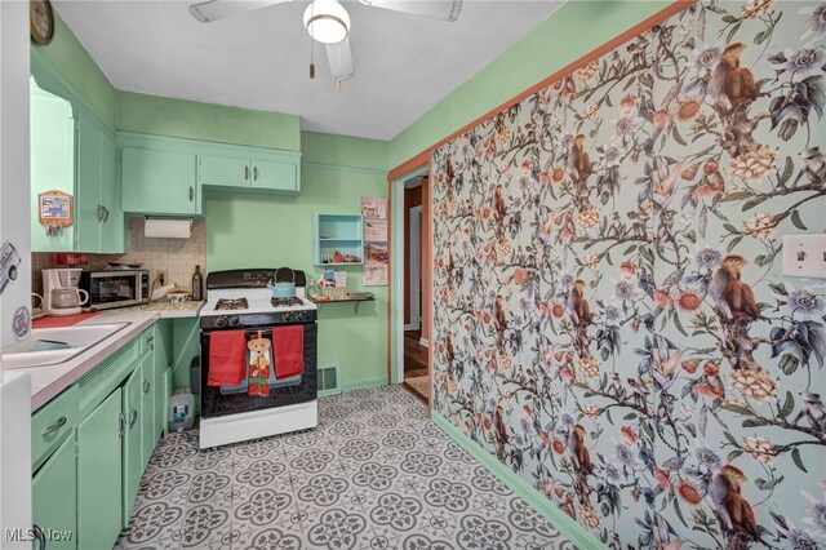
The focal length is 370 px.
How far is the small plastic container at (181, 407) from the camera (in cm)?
265.8
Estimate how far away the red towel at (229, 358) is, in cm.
234.0
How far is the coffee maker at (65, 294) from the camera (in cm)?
210.9
